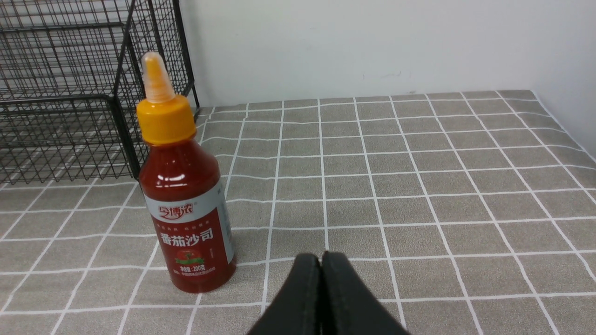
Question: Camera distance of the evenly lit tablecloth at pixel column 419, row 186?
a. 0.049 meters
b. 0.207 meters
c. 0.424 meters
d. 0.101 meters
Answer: c. 0.424 meters

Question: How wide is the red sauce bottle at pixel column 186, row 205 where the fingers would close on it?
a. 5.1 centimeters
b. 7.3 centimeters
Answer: a. 5.1 centimeters

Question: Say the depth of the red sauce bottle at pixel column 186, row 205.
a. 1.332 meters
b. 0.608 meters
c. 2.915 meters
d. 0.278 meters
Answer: d. 0.278 meters

